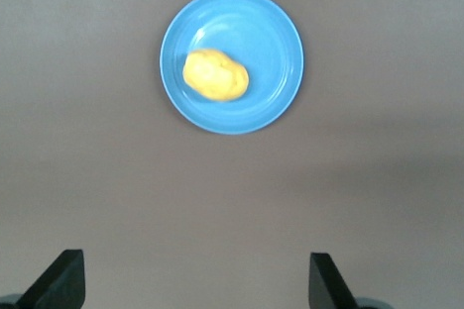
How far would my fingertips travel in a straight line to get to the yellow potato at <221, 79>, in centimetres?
It's 36.2 centimetres.
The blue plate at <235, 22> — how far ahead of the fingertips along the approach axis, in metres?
About 0.397 metres along the axis.
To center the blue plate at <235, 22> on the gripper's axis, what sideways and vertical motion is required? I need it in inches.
It's 1.1 inches to the right and 6.0 inches up in the gripper's frame.
